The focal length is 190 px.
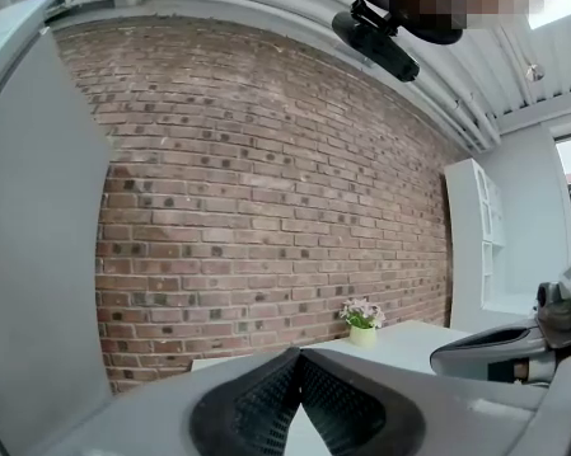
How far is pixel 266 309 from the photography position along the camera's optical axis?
707 mm

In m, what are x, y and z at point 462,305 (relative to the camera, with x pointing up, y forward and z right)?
(-0.567, 1.078, 1.396)

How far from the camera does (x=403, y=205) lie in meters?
1.112

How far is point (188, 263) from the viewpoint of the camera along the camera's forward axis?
25.11 inches

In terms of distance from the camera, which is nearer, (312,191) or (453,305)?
(312,191)

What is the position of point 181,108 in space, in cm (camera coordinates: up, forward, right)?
(51.1, 70.5, -43.4)

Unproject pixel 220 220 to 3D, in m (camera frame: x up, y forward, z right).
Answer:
(0.032, 0.703, -0.242)

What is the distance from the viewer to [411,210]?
1140 millimetres

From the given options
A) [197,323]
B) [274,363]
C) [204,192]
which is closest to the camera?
[274,363]

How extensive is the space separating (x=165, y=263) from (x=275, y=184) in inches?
20.50

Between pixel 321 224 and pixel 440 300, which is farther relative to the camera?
pixel 440 300

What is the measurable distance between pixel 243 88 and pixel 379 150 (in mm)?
843

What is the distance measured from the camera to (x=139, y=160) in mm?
624

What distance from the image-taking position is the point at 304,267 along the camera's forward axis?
2.610ft

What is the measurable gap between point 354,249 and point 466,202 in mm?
1156

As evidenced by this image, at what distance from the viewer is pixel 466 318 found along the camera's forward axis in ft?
3.365

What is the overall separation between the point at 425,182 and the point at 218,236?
1.495 metres

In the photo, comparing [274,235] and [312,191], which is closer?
[274,235]

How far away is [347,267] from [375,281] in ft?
0.701

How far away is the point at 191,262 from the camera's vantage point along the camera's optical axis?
0.642 m

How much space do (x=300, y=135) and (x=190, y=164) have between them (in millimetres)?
517

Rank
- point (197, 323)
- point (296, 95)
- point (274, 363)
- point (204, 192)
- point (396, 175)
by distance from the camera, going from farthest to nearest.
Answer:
point (396, 175)
point (296, 95)
point (204, 192)
point (197, 323)
point (274, 363)

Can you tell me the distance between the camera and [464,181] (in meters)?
1.176
